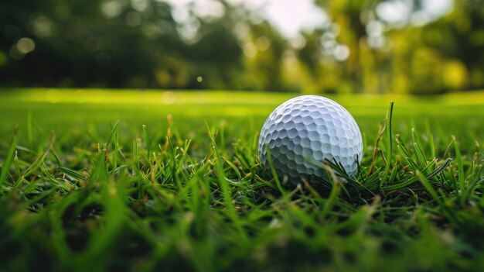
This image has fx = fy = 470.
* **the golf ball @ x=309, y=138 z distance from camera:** 8 inches
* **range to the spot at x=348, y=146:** 8 inches
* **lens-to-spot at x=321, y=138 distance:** 8 inches
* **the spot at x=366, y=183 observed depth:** 7 inches
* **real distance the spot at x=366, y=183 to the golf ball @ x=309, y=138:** 1 inch
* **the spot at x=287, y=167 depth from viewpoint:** 8 inches
